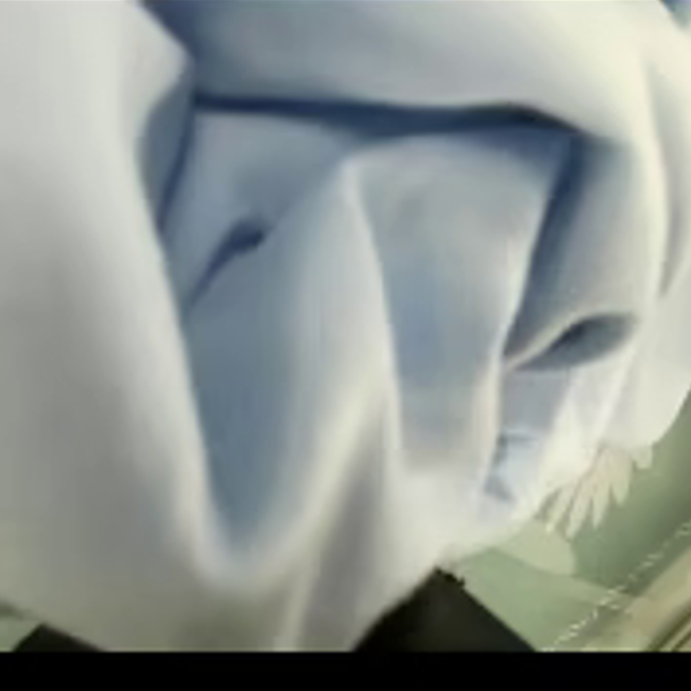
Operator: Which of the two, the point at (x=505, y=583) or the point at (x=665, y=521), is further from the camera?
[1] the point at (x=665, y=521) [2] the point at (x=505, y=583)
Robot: 1
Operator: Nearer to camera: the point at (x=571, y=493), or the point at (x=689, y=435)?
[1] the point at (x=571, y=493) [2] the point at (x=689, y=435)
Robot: 1
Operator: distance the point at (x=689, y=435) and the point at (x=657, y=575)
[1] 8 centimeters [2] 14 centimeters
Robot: 1
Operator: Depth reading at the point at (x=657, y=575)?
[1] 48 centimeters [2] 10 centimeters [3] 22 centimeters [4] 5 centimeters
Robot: 1
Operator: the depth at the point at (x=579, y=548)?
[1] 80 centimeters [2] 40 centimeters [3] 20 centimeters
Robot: 2
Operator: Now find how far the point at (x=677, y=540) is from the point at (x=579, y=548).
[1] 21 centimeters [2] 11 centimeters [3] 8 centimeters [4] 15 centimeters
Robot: 2
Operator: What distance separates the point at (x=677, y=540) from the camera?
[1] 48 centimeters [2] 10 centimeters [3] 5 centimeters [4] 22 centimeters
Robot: 1
